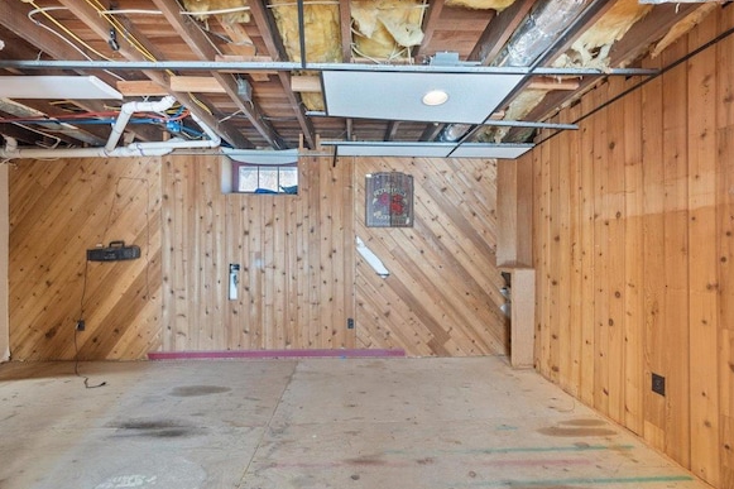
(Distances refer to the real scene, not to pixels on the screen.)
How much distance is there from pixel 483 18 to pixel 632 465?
108 inches

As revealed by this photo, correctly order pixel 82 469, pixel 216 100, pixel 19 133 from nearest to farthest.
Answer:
pixel 82 469, pixel 216 100, pixel 19 133

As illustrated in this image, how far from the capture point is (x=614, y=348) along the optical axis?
2.54 meters

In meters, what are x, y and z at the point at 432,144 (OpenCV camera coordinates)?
(0.66, -1.00, 3.55)

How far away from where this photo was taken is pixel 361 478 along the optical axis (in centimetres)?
193

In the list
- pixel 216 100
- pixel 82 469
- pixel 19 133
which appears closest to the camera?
pixel 82 469

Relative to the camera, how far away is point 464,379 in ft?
11.0

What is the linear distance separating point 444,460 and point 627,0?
105 inches

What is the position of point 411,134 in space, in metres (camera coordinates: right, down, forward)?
(0.48, -1.19, 3.85)

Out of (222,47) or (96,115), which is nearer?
(222,47)

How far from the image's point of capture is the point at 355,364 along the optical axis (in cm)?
381

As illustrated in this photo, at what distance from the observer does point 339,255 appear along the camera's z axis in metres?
4.14

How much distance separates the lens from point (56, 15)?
6.43 feet

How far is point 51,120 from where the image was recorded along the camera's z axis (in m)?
3.14

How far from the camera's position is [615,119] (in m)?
2.56

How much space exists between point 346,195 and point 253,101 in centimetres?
151

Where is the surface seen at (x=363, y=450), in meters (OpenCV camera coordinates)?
(-0.03, 1.30, 2.18)

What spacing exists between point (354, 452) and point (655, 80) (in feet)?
9.83

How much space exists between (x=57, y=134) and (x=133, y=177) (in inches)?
30.0

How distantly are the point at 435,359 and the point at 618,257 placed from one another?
7.19 ft

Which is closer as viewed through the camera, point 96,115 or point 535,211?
point 96,115

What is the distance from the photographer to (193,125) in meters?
3.64

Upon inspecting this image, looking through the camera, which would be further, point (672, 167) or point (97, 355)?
point (97, 355)
